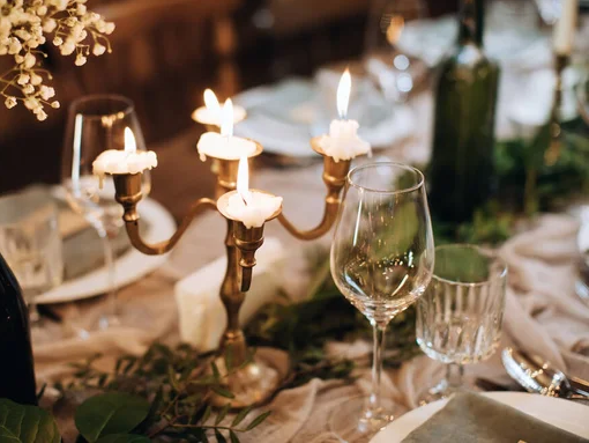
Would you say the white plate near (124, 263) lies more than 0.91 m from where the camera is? yes
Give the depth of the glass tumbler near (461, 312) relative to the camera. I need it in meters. Somewhere near 0.996 m.
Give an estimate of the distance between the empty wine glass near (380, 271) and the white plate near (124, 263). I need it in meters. My estimate is 0.399 m.
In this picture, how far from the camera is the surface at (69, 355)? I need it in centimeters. About 108.8 cm.
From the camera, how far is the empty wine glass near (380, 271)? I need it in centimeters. Maybe 89.8 cm.
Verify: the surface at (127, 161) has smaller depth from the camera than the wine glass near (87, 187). yes
